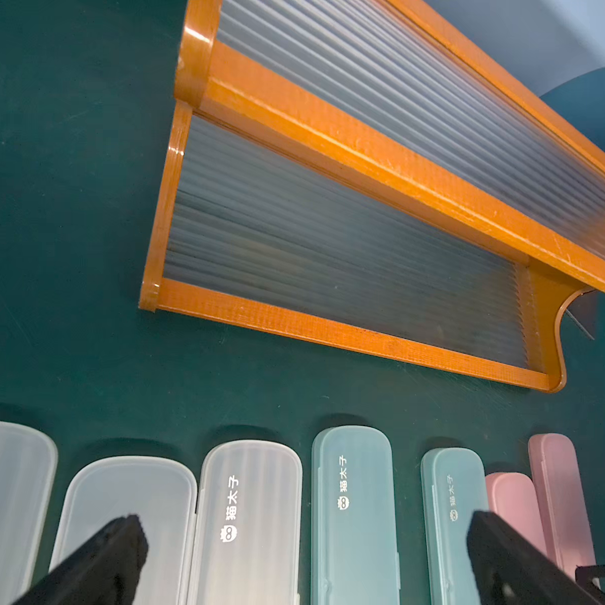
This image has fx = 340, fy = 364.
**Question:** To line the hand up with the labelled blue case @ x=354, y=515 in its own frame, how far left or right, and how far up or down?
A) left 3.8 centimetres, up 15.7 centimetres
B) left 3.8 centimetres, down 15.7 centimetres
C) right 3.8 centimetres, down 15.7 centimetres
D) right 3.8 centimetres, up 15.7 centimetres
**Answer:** C) right 3.8 centimetres, down 15.7 centimetres

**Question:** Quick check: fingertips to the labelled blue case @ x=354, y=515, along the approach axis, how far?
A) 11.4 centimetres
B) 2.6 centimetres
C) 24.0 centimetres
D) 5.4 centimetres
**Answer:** A) 11.4 centimetres

